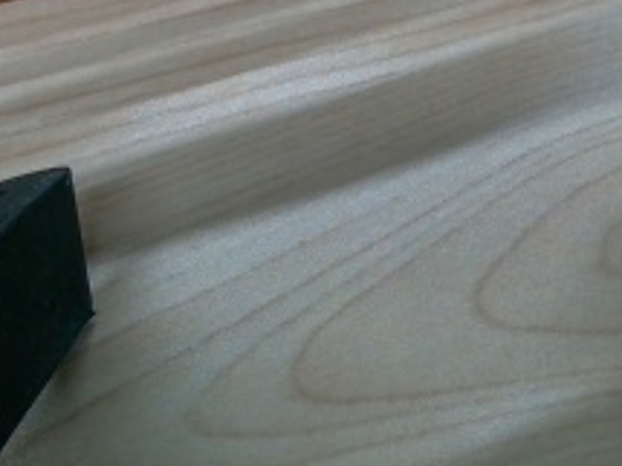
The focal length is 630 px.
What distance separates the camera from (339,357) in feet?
0.311

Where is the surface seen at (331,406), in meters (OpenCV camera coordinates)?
(0.003, 0.025, 0.092)

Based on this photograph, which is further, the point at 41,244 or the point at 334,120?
the point at 334,120

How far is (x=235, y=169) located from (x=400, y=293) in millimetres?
34

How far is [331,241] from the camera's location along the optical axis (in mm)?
101

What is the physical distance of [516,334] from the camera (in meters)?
0.095

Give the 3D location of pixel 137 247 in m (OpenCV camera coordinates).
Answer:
(-0.027, 0.002, 0.102)

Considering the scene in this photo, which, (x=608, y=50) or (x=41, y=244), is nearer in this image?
(x=41, y=244)

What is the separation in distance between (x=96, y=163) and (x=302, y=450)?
0.057 metres

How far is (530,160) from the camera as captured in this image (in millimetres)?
104

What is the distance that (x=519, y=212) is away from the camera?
0.101 meters

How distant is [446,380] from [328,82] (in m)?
0.054

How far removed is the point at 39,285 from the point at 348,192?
0.049 meters

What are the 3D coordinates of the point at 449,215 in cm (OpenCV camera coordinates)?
(2.3, -0.3, 10.1)

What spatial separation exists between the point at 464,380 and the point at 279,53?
0.064 m

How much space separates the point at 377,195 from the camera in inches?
4.05

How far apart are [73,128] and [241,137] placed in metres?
0.029

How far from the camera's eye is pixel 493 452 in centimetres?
9.0

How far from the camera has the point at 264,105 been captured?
0.109 meters

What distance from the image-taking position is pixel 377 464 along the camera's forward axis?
0.294ft

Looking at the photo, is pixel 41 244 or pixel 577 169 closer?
pixel 41 244
